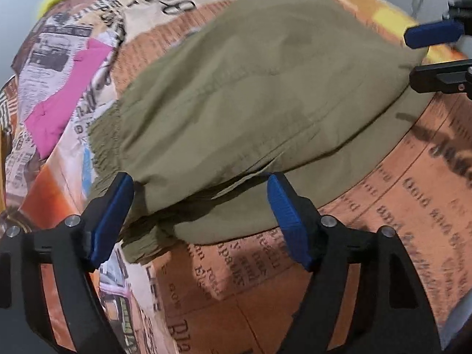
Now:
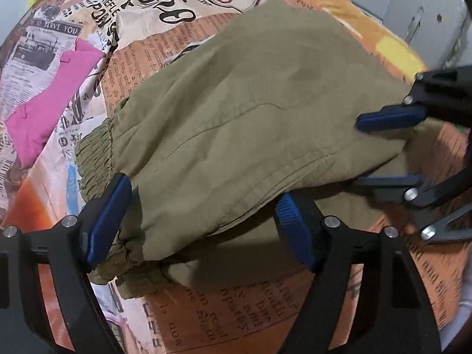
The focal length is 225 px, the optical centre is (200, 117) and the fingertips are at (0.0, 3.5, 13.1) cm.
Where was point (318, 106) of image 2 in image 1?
[309, 71]
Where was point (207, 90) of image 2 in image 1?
[200, 65]
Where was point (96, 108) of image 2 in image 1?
[108, 95]
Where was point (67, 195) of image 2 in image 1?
[83, 177]
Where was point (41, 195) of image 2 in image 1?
[58, 180]
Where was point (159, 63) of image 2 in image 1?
[163, 49]
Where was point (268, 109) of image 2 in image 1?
[259, 77]
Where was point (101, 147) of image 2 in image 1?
[110, 123]
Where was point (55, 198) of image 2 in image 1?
[71, 180]
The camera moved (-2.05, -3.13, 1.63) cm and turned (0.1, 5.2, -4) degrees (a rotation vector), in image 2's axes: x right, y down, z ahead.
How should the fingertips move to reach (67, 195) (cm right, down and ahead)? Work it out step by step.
Same point in image 1: (83, 177)
Lens distortion: too large to triangulate
Depth ≈ 24.7 cm
Right of the camera ≈ -17.6 cm
Down from the camera ≈ 10.4 cm
Offset = (right, down, depth) - fingertips = (-17.6, 10.4, 24.7) - (0.0, 3.5, 13.1) = (-17.6, 6.9, 11.6) cm
If I closed now, would that point be between the fingertips? no
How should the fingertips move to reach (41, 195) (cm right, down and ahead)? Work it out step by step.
Same point in image 1: (58, 180)
Lens distortion: too large to triangulate
Depth ≈ 24.8 cm
Right of the camera ≈ -22.9 cm
Down from the camera ≈ 11.2 cm
Offset = (right, down, depth) - fingertips = (-22.9, 11.2, 24.8) - (0.0, 3.5, 13.1) = (-22.9, 7.7, 11.7) cm
If I closed now, would that point be between the fingertips? no
